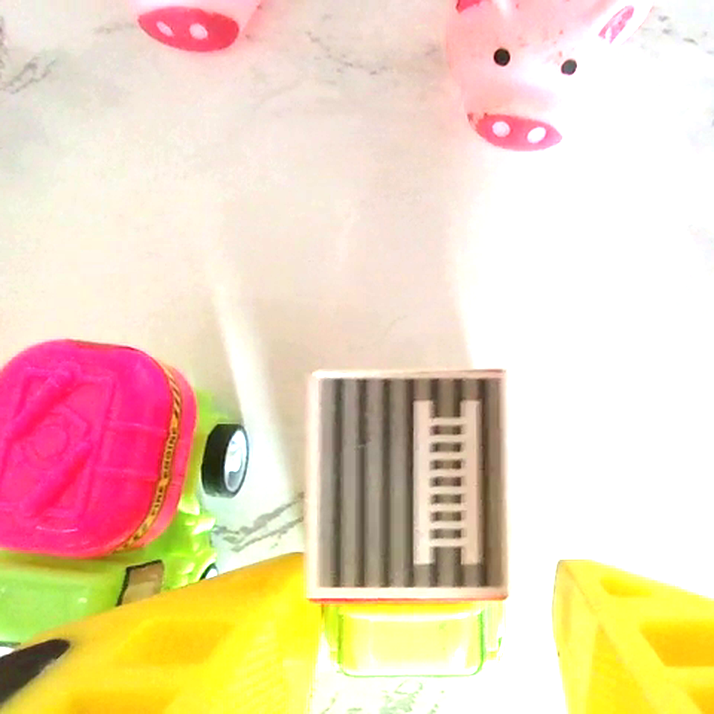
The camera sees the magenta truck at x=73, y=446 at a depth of 75 mm.
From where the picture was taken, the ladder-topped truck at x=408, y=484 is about 76 mm away.
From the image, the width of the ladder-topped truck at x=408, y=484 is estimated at 25 mm.
